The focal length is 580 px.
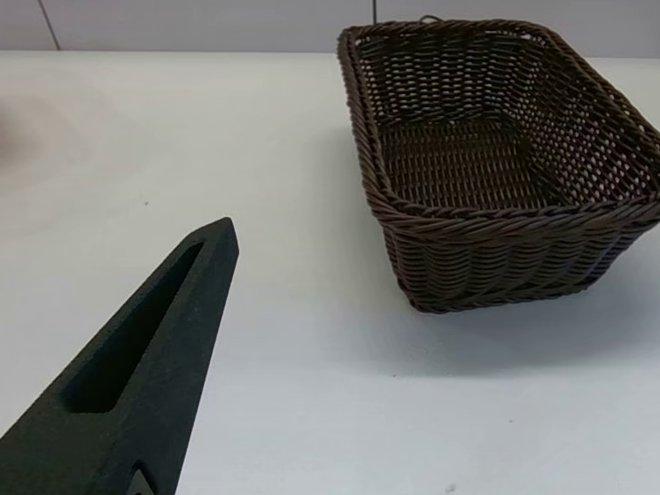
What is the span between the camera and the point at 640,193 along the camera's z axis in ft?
1.25

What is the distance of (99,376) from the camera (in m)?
0.09

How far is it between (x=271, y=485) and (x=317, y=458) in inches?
1.20

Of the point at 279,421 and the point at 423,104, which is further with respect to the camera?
the point at 423,104

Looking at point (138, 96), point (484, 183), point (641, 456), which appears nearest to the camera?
point (641, 456)

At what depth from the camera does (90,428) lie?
0.07m

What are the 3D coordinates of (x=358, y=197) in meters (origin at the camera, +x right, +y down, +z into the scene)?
(0.026, -0.045, 0.520)

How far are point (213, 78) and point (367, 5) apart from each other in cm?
21.4

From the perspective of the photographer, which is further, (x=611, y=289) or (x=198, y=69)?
(x=198, y=69)

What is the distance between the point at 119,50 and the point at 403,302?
0.59 m

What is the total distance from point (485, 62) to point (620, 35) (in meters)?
0.27

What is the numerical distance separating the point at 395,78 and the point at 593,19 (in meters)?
0.33

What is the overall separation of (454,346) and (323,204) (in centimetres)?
18.9

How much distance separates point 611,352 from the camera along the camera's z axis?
1.240ft

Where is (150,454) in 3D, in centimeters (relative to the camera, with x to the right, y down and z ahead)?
(-2.6, 3.0, 8.2)

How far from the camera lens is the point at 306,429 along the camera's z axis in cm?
34.0

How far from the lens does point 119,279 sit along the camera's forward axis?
1.465 feet

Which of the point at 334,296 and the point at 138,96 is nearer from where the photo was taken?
the point at 334,296

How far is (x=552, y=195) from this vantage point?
0.48 m

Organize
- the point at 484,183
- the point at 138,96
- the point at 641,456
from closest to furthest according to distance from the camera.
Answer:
the point at 641,456, the point at 484,183, the point at 138,96

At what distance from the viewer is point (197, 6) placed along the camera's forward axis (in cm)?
73.9

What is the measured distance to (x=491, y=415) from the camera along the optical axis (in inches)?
13.55

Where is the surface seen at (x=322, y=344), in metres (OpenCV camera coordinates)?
(-0.004, 0.066, 0.392)
